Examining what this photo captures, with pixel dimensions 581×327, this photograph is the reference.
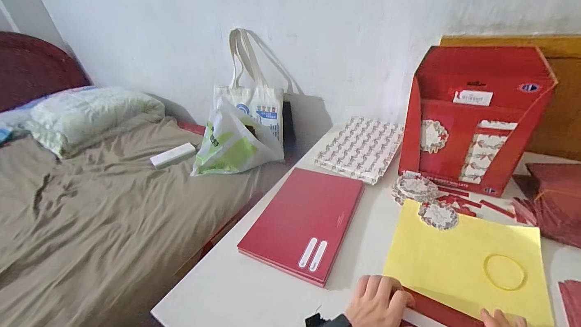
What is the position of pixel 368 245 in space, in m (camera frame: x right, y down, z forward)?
(0.145, 0.152, 0.469)

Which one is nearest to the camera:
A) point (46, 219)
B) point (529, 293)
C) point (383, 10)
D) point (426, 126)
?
point (529, 293)

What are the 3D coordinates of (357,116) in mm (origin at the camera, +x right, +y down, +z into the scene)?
(221, -156, 837)

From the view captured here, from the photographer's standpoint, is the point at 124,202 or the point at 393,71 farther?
the point at 124,202

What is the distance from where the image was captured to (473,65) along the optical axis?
467 millimetres

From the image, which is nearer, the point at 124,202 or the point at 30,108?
the point at 124,202

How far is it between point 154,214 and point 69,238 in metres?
0.233

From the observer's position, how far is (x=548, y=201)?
47.0 centimetres

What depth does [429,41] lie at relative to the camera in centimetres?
65.4

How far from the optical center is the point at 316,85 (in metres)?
0.906

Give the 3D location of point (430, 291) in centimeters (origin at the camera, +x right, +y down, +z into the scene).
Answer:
(21.2, 19.4, 38.5)

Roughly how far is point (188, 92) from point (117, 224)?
73.2 cm

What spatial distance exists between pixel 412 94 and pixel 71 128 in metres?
1.333

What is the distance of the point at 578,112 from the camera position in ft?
1.870

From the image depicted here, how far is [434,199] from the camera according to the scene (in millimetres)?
526

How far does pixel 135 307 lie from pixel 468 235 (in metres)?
0.708

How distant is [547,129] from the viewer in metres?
0.616

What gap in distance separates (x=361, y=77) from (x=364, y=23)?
0.149 m

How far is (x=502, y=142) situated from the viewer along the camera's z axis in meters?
0.463

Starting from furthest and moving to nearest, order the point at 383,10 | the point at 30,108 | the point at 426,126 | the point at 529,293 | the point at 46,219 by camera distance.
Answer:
the point at 30,108 > the point at 46,219 > the point at 383,10 > the point at 426,126 > the point at 529,293

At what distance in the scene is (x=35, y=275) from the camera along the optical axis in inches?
24.68

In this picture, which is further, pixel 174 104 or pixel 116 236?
pixel 174 104

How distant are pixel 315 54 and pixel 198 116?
757 mm
